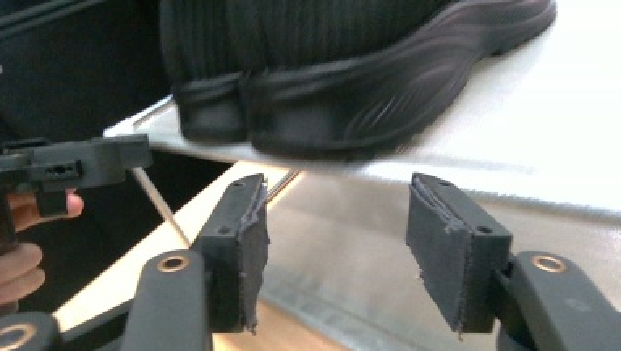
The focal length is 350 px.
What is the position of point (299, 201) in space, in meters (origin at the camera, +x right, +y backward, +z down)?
(-0.015, -0.489, 0.036)

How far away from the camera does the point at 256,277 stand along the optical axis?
8.3 centimetres

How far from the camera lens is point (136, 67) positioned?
116.0cm

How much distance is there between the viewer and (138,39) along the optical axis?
45.25 inches

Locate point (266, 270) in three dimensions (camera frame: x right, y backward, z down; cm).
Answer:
(-5.1, -40.3, 11.0)

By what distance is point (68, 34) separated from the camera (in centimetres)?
102.2

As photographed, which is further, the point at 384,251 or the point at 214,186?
the point at 214,186

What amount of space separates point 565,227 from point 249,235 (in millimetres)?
339

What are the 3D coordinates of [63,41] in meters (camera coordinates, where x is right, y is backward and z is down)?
(-0.720, -1.018, -0.392)

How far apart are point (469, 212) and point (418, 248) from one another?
0.02 m

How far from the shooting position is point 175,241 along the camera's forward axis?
1.714 ft

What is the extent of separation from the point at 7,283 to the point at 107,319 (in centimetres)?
22.7

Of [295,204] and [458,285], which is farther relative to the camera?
[295,204]

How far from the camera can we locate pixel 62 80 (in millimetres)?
1036

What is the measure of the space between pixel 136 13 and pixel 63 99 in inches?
13.96

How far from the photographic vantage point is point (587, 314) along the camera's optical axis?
5.4 centimetres

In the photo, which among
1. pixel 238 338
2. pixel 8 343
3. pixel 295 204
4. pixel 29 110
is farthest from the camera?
pixel 29 110

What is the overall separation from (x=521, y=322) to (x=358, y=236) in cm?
33.2

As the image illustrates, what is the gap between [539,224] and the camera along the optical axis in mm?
323

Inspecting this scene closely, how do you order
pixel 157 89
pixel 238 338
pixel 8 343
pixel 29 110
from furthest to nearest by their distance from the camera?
1. pixel 157 89
2. pixel 29 110
3. pixel 238 338
4. pixel 8 343

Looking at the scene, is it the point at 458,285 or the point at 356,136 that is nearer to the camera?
the point at 458,285

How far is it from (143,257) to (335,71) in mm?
475

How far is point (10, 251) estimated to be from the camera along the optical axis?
22.0 cm
